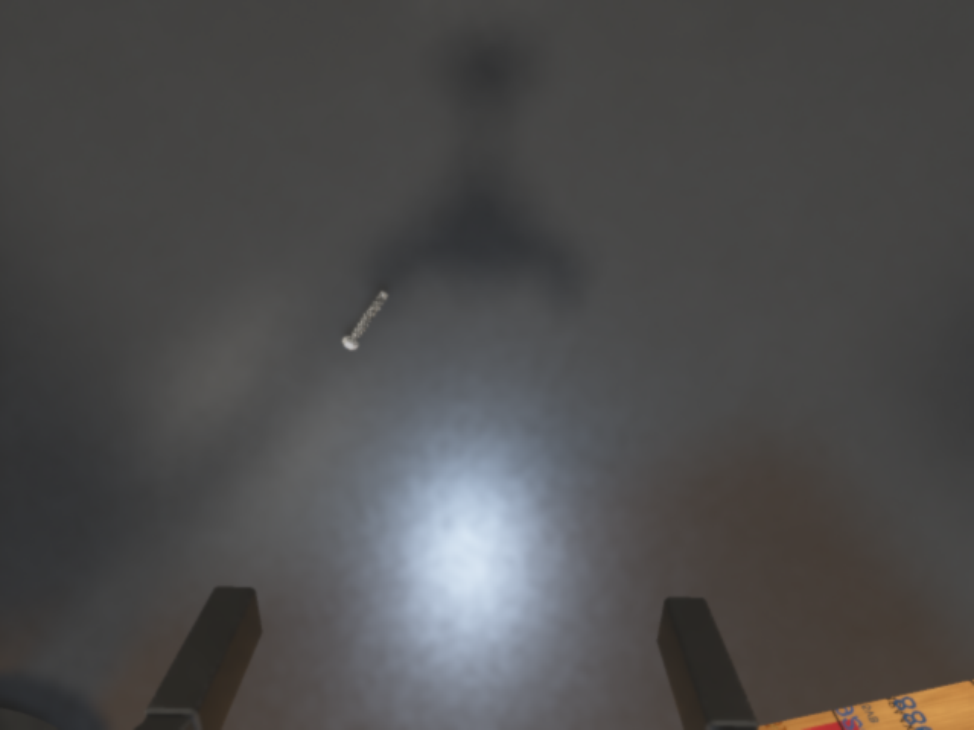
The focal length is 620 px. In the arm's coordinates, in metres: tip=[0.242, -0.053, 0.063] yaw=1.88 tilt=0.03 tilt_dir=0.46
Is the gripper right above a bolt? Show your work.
Bolt: pixel (364, 323)
Where the gripper would land: (471, 388)
Error right in the picture ≈ -0.037 m
Error up in the picture ≈ 0.025 m
Picture right, in the arm's axes = (cos(yaw), sin(yaw)) = (cos(1.88), sin(1.88)) = (-0.304, 0.953)
Picture up, in the arm's axes = (-sin(yaw), cos(yaw)) = (-0.953, -0.304)
Move = error right × picture right + error up × picture up = -0.037 × (-0.304, 0.953) + 0.025 × (-0.953, -0.304) = (-0.013, -0.043) m
Target = tip + move = (0.242, -0.053) + (-0.013, -0.043) = (0.229, -0.096) m
Distance to move = √((-0.013)² + (-0.043)²) = 0.045 m
Lined up (within 0.02 m)? 0.045 ≥ 0.02, so no
